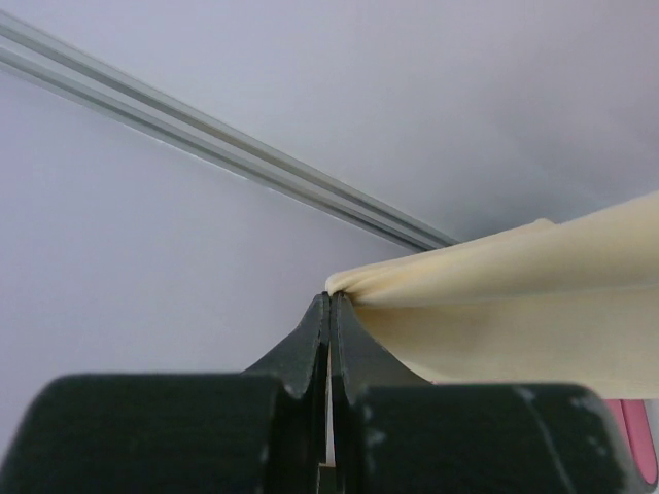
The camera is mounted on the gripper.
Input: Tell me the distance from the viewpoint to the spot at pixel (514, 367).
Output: 16.0 cm.
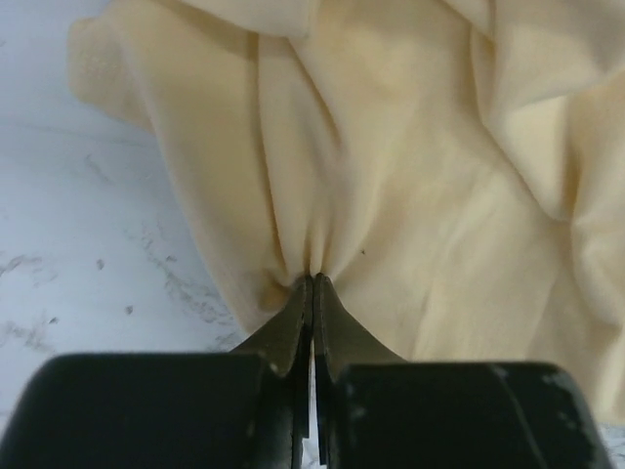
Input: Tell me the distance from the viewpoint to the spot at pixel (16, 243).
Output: 15.9 cm.
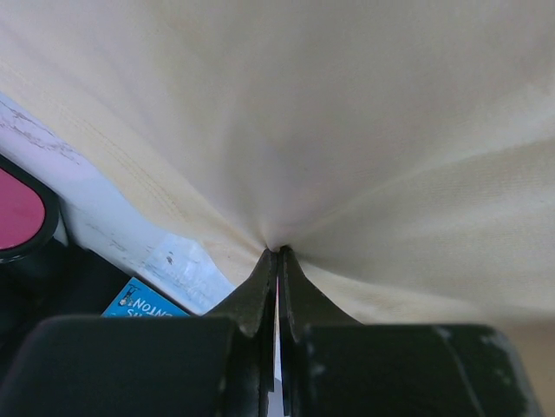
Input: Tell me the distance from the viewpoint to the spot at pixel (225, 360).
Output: 3.3 cm.
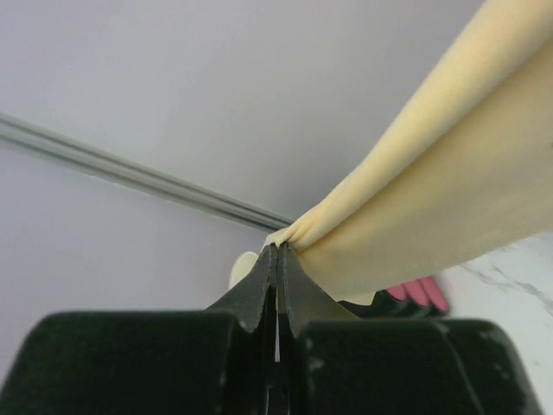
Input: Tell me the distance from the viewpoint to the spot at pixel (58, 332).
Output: 3.3 cm.
